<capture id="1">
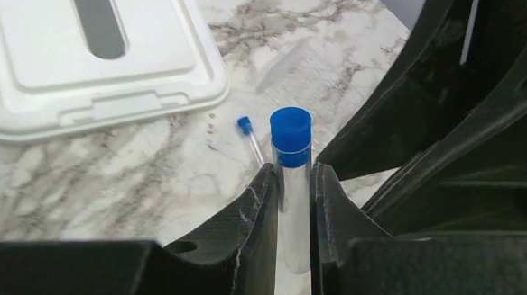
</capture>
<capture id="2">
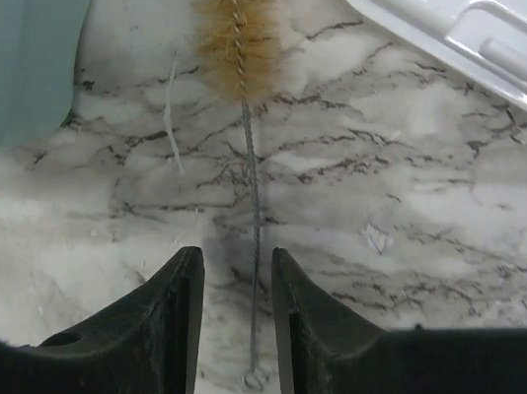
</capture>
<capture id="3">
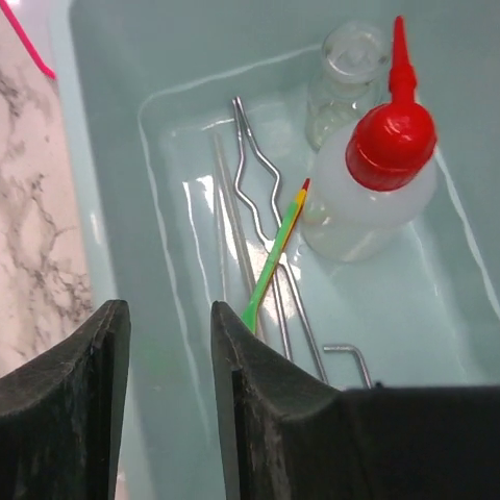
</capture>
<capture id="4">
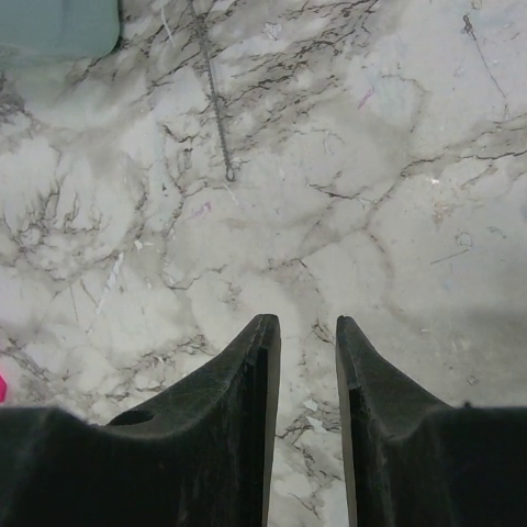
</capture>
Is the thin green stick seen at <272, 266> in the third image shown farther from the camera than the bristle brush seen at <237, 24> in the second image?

Yes

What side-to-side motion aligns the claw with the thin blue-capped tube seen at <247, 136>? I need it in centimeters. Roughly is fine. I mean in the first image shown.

6 centimeters left

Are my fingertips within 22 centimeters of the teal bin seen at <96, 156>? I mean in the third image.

Yes

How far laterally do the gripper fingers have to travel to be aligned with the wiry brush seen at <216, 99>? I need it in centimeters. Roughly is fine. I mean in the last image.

5 centimeters left

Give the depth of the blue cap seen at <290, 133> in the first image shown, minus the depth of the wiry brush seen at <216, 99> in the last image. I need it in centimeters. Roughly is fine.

-14 centimeters

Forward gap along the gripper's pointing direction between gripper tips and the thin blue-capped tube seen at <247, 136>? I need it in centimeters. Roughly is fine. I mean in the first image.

17 centimeters

